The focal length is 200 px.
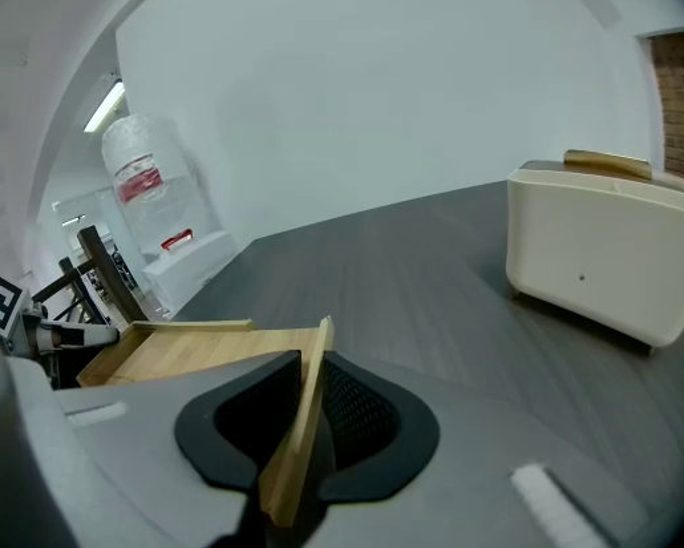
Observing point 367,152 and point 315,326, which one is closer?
point 315,326

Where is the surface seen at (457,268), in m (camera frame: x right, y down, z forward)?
(0.161, -0.007, 0.267)

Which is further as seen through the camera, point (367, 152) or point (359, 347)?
point (367, 152)

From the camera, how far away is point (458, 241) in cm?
32.3

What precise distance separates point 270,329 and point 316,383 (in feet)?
0.584

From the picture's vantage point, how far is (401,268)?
12.10 inches

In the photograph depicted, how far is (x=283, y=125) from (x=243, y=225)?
0.380m

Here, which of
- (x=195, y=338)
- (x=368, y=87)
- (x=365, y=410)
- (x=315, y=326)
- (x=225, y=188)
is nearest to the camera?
(x=365, y=410)

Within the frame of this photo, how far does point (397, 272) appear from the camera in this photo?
0.301m

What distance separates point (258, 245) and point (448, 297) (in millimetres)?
585

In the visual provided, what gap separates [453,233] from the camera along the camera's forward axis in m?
0.354

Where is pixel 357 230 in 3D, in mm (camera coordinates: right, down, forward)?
(40, -106, 494)

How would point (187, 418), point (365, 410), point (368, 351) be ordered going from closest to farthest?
point (187, 418) < point (365, 410) < point (368, 351)

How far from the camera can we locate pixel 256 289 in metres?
0.371

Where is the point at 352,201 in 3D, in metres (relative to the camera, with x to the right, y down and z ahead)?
(0.037, -0.232, 0.628)

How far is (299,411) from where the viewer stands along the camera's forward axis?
0.096 meters

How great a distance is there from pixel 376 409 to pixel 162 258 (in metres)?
0.689

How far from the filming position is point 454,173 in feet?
1.830

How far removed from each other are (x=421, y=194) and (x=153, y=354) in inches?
28.16

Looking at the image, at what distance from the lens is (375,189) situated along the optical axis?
1.980 ft

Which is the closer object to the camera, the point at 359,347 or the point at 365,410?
the point at 365,410

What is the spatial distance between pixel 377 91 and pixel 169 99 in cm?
74.7

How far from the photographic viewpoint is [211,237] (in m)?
0.557
